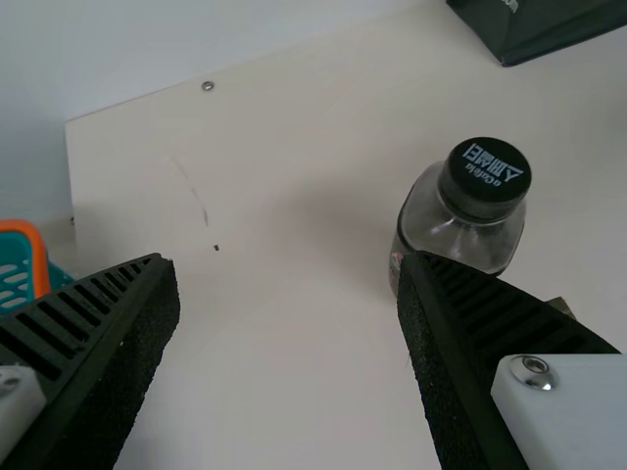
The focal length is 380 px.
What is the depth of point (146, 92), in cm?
44.7
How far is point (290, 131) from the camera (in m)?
0.409
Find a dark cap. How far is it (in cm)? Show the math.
Location: (484, 183)
Endpoints: (445, 165), (525, 194)
Size in the image = √((525 − 445)² + (194 − 165)²) = 85 px
Real size ≈ 3.8 cm
Depth = focal length × real size / size in the image = 380 × 3.8 / 85 = 17.0 cm
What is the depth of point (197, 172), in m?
0.395
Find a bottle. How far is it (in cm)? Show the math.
Location: (462, 211)
Endpoints: (401, 206), (521, 233)
Size in the image = √((521 − 401)² + (233 − 206)²) = 123 px
Real size ≈ 6.5 cm
Depth = focal length × real size / size in the image = 380 × 6.5 / 123 = 20.1 cm
